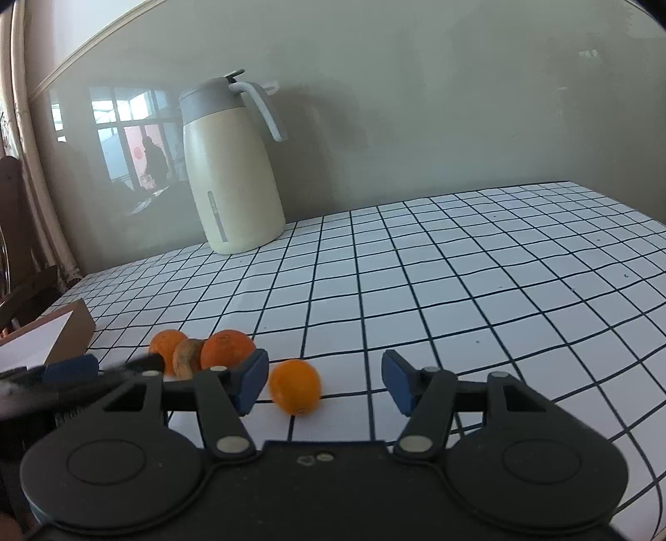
The z-distance from the camera to the surface at column 173, row 160 is 20.7 inches.
The distance between the lens and the surface at column 504, row 213 is 15.1 inches.
Looking through the camera, the surface at column 135, row 448 is about 1.9 inches away.
The Euclidean distance from the surface at column 295, row 151 to the surface at column 237, row 31 measures 10.6 inches.
The vector from the surface at column 412, row 361 to the surface at column 135, row 448 has a length of 7.0 inches.
